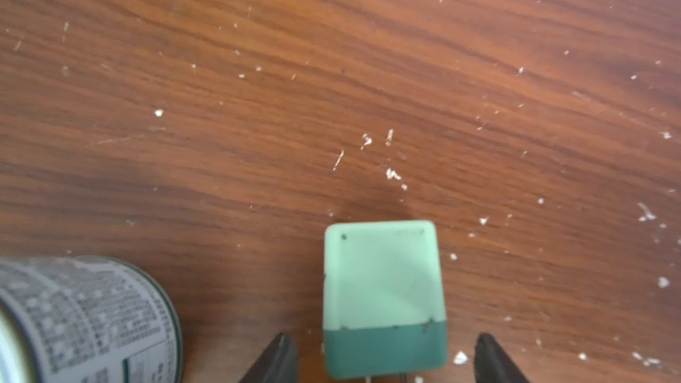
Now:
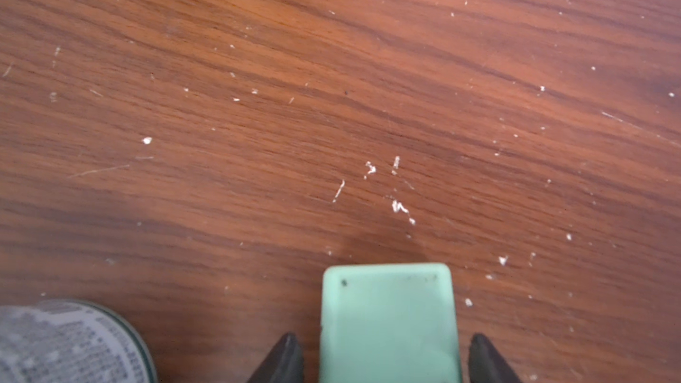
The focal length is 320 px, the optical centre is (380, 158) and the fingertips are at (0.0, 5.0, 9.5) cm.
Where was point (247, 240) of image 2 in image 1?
[256, 204]
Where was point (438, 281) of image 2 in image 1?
[424, 235]
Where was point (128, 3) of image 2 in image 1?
out of view
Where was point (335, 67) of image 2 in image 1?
[333, 47]
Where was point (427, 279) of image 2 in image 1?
[415, 233]
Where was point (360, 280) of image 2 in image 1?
[358, 234]
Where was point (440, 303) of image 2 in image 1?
[426, 252]
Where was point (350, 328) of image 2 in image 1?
[349, 274]
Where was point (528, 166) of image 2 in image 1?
[507, 139]
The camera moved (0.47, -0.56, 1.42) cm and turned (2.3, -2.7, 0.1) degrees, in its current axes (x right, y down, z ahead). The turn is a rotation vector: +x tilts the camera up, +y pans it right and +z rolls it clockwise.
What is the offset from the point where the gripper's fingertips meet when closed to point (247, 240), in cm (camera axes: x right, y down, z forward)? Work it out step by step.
Match in image 1: (256, 204)
Lens distortion: small
Without the rotation = (256, 204) rotated by (-2.3, 2.7, -0.1) degrees = (272, 217)
Disparity in x = 272 − 247 = 25 px
Pixels from centre = 272 − 380 = -108 px
Depth = (focal length × move right − pixels from centre × move ahead) / disparity = (320 × 0.47 − (-108) × 1.42) / 25 = (150.4 − (-153.36)) / 25 = 303.76 / 25 = 12.2 cm
Right of the camera ≈ -5.0 cm
Down from the camera ≈ 2.9 cm
Offset = (right, down, depth) − fingertips = (-5.0, 2.9, 12.2) − (0.0, 5.0, 9.5) = (-5.0, -2.1, 2.7) cm
Between the fingers? no
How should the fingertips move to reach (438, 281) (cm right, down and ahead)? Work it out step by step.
Match in image 1: (424, 235)
Lens distortion: small
Without the rotation = (424, 235) rotated by (-2.3, 2.7, -0.1) degrees = (440, 249)
Disparity in y = 249 − 281 = -32 px
Pixels from centre = 249 − 158 = 91 px
Depth = (focal length × move down − pixels from centre × move ahead) / disparity = (320 × (-0.56) − 91 × 1.42) / (-32) = (-179.2 − 129.22) / (-32) = -308.42 / (-32) = 9.6 cm
Right of the camera ≈ 1.7 cm
Down from the camera ≈ 3.4 cm
Offset = (right, down, depth) − fingertips = (1.7, 3.4, 9.6) − (0.0, 5.0, 9.5) = (1.7, -1.6, 0.1) cm
Between the fingers? maybe
